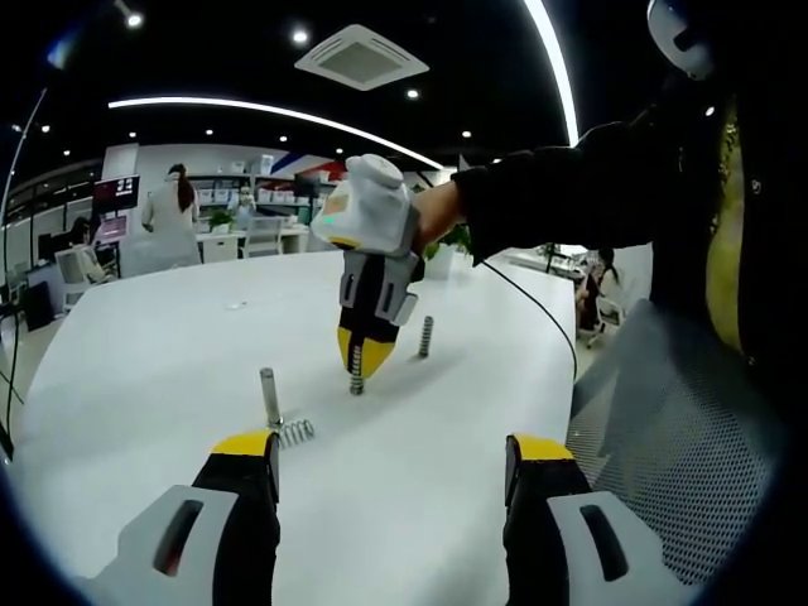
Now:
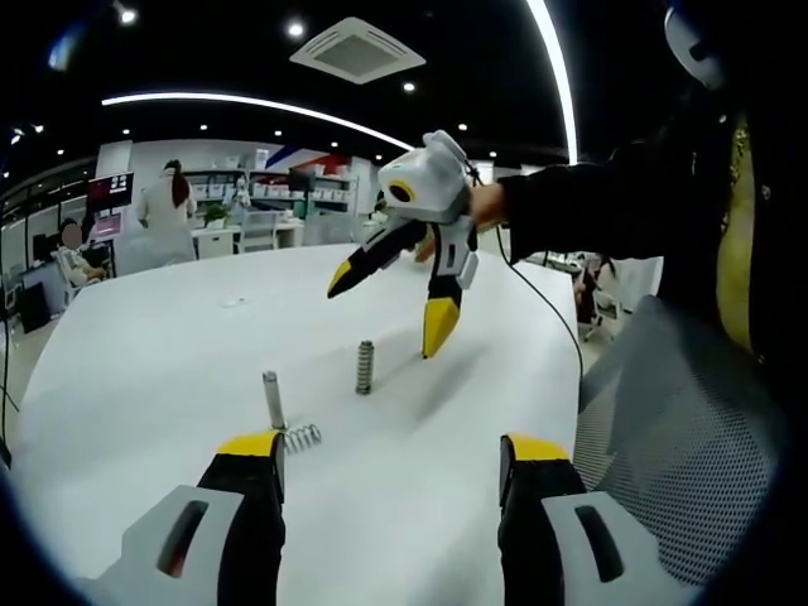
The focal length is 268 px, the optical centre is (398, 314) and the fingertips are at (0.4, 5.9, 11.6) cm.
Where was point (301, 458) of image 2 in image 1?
[295, 453]
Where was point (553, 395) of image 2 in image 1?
[547, 398]
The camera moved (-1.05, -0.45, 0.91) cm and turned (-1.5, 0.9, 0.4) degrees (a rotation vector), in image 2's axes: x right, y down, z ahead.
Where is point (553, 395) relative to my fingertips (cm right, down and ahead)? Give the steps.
Match in image 1: (547, 398)
Lens distortion: too large to triangulate
Depth by eye: about 28.7 cm
Right of the camera: about 19.7 cm
Down from the camera: about 10.3 cm
Offset = (right, down, depth) - fingertips = (19.7, 10.3, 28.7) - (0.4, 5.9, 11.6) = (19.3, 4.4, 17.1) cm
If I closed now, would that point be between the fingertips? no
